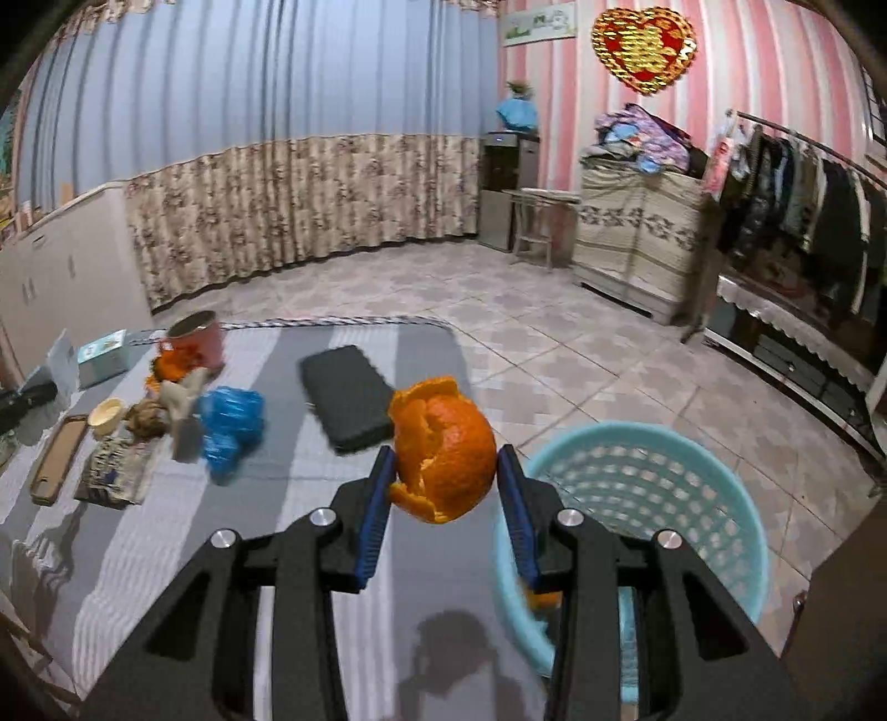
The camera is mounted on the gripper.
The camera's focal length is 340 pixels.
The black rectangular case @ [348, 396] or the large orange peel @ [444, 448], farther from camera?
I think the black rectangular case.
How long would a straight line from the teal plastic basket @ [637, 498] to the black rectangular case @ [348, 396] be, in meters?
Roughly 0.33 m in a straight line.
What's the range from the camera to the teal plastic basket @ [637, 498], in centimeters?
Around 31 cm.
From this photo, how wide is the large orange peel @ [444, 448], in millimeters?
It's about 36 mm across.
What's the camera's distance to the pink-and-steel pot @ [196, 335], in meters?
Looks like 0.33 m.
